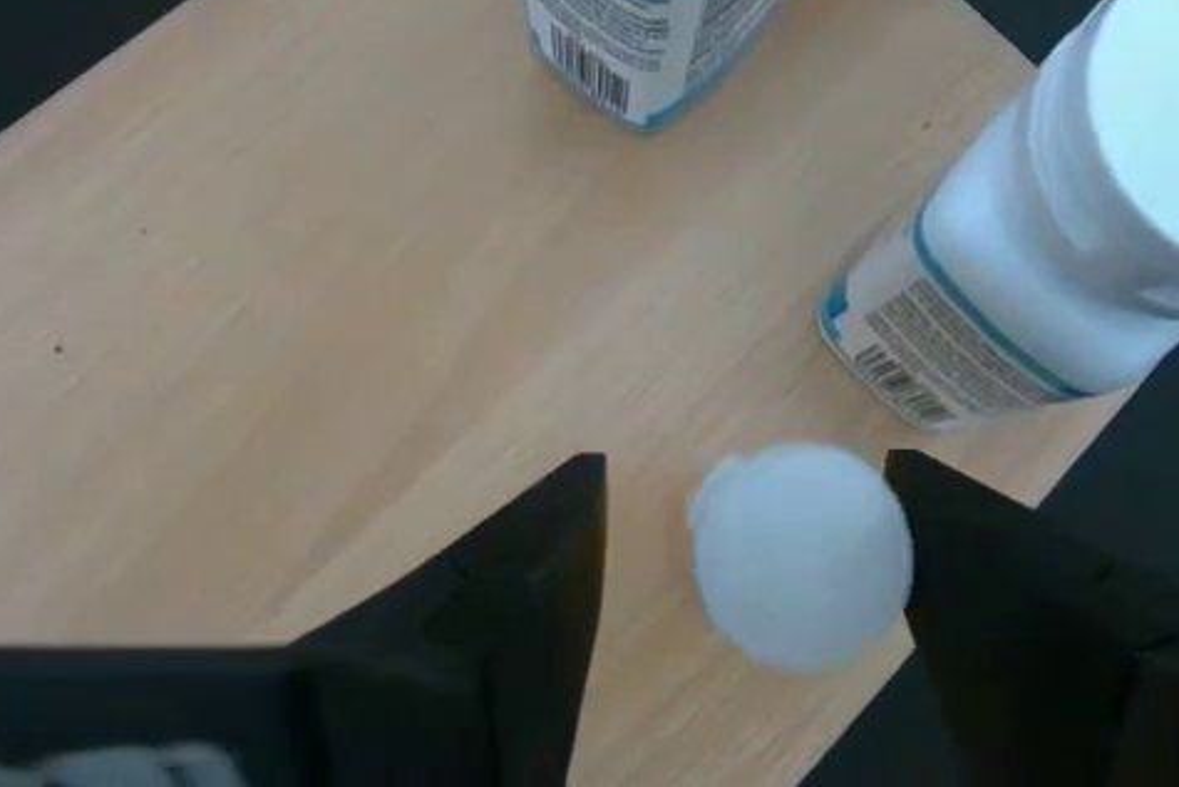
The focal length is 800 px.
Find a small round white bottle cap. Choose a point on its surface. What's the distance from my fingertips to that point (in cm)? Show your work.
Where the fingertips would meet: at (743, 479), depth ≈ 10.9 cm
Small round white bottle cap: at (800, 549), depth ≈ 8.9 cm
Forward = object depth - fingertip depth = 8.9 - 10.9 = -2.0 cm
Right of the fingertips ≈ 0.4 cm
Down from the fingertips ≈ 0.4 cm
Distance = sqrt(forward^2 + right^2 + down^2) = sqrt((-2.0)^2 + 0.4^2 + 0.4^2) = 2.1 cm
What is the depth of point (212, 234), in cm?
15.6
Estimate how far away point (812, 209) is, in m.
0.167
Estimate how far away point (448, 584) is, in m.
0.067
